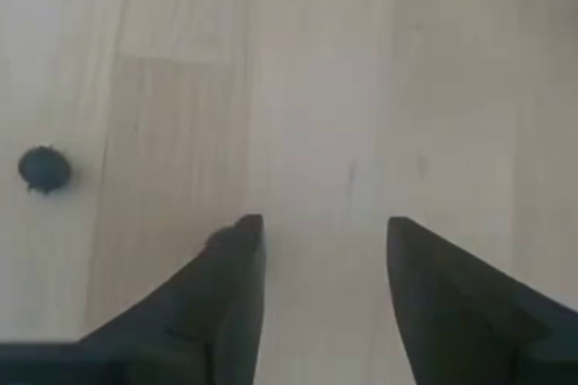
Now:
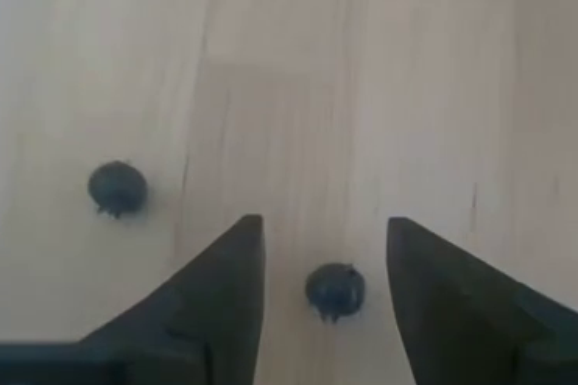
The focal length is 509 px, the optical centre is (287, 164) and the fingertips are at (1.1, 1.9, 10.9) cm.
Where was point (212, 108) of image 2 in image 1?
[126, 97]
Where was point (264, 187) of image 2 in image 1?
[172, 167]
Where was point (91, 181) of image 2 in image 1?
[20, 163]
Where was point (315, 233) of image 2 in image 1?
[216, 204]
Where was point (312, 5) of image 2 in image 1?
out of view
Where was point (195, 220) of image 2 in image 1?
[114, 197]
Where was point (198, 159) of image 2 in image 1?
[115, 143]
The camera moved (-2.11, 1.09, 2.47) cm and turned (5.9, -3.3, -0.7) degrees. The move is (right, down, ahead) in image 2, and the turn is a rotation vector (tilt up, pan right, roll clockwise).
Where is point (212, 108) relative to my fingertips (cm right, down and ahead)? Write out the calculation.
Match in image 1: (126, 97)
Lens distortion: small
Corrected for the turn = (126, 97) rotated by (-5.9, 3.3, 0.7) degrees = (159, 149)
Shift in x = 159 - 212 = -53 px
Pixels from centre = 159 - 287 = -128 px
Depth = (focal length * move right - pixels from centre * move ahead) / shift = (509 * (-2.11) - (-128) * 2.47) / (-53) = (-1073.99 - (-316.16)) / (-53) = -757.83 / (-53) = 14.3 cm
Right of the camera = (x - centre x) * depth / focal length = (212 - 287) * 14.3 / 509 = -2.1 cm
Down from the camera = (y - centre y) * depth / focal length = (108 - 164) * 14.3 / 509 = -1.6 cm
Offset = (right, down, depth) - fingertips = (-2.1, -1.6, 14.3) - (1.1, 1.9, 10.9) = (-3.2, -3.5, 3.4) cm
Is that point where the fingertips would close? no
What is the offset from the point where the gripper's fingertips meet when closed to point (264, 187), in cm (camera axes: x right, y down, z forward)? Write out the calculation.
Match in image 1: (172, 167)
Lens distortion: small
Corrected for the turn = (172, 167) rotated by (-5.9, 3.3, 0.7) degrees = (202, 218)
Shift in x = 202 - 264 = -62 px
Pixels from centre = 202 - 287 = -85 px
Depth = (focal length * move right - pixels from centre * move ahead) / shift = (509 * (-2.11) - (-85) * 2.47) / (-62) = (-1073.99 - (-209.95)) / (-62) = -864.04 / (-62) = 13.9 cm
Right of the camera = (x - centre x) * depth / focal length = (264 - 287) * 13.9 / 509 = -0.6 cm
Down from the camera = (y - centre y) * depth / focal length = (187 - 164) * 13.9 / 509 = 0.6 cm
Offset = (right, down, depth) - fingertips = (-0.6, 0.6, 13.9) - (1.1, 1.9, 10.9) = (-1.7, -1.3, 3.0) cm
Is that point where the fingertips would close? no
